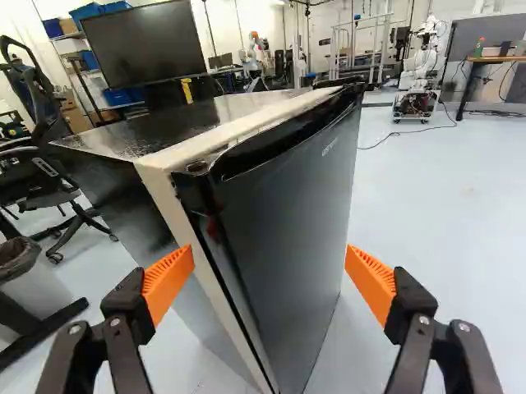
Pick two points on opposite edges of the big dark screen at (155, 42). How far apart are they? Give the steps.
Actual span ~ 128.5 cm
Edge pixels: (95, 54), (196, 35)
Apparent span = sqrt((196 - 95)**2 + (54 - 35)**2) = 103 px
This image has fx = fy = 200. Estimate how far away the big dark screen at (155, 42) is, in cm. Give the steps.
Depth = focal length * actual span / apparent span = 200 * 128.5 / 103 = 249.5 cm
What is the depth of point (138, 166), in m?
0.161
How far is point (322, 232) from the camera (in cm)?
38.9
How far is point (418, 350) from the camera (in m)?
0.089
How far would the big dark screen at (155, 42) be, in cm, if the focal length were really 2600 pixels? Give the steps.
Depth = focal length * actual span / apparent span = 2600 * 128.5 / 103 = 3243.7 cm
